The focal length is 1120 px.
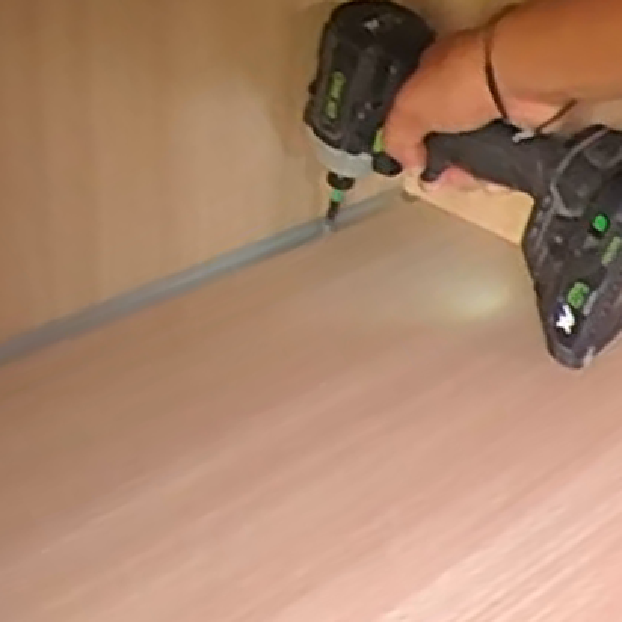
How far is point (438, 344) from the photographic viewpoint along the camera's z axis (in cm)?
65.0

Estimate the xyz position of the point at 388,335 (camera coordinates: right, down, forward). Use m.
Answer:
(0.045, 0.015, 0.649)

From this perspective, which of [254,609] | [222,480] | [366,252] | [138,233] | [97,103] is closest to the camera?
[254,609]

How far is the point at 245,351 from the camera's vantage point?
61.8cm

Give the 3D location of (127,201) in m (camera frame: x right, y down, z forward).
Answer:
(-0.104, -0.062, 0.646)

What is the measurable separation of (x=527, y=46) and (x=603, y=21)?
50 mm

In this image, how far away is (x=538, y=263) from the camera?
62.3cm

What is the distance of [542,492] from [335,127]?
0.26 metres

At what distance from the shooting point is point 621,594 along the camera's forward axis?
19.17 inches

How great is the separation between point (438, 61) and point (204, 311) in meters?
0.19

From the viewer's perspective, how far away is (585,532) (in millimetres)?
519

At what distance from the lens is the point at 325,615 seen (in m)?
0.47

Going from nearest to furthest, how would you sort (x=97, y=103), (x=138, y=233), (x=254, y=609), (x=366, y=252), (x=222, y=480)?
1. (x=254, y=609)
2. (x=222, y=480)
3. (x=97, y=103)
4. (x=138, y=233)
5. (x=366, y=252)

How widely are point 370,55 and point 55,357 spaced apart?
0.802 feet

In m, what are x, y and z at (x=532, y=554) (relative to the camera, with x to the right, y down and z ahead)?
(0.101, 0.112, 0.503)

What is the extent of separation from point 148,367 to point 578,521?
0.24 m

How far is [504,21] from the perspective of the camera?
0.55m

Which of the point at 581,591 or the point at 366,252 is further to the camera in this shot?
the point at 366,252

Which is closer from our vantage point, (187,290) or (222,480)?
(222,480)

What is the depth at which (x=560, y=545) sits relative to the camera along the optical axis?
510 millimetres

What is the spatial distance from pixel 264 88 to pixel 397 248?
5.54 inches

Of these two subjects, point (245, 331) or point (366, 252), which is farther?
point (366, 252)

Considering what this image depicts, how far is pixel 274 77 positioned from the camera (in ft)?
2.25
